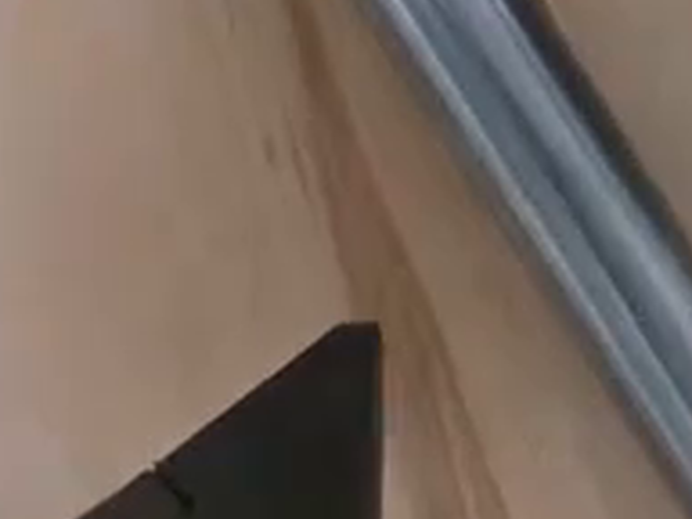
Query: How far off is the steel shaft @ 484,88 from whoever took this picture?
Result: 12.8 centimetres
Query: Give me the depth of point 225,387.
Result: 14.8 centimetres
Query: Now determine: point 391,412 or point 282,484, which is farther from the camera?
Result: point 391,412
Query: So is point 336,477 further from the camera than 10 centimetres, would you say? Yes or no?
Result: no
